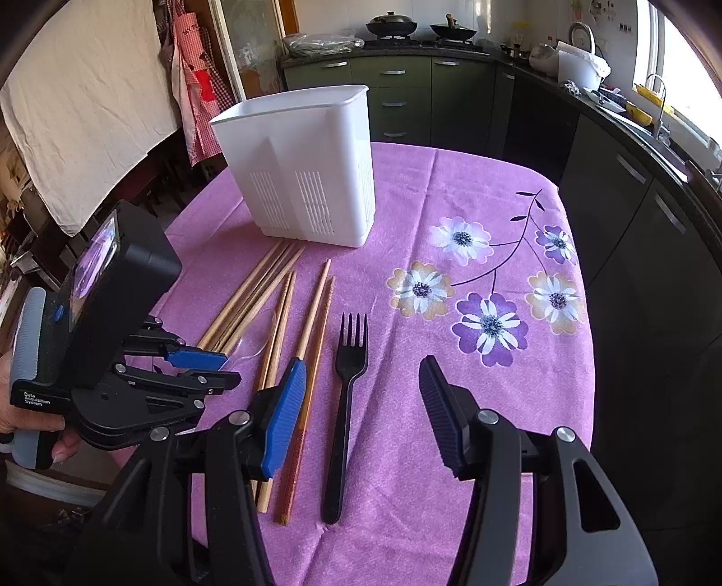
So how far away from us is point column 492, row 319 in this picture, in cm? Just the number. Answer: 23
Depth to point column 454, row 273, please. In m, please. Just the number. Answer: 0.26
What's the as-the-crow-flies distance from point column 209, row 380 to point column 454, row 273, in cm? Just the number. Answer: 23
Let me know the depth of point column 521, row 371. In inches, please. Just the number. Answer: 8
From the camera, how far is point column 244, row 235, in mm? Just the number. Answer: 332
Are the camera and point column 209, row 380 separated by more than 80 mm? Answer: Yes.
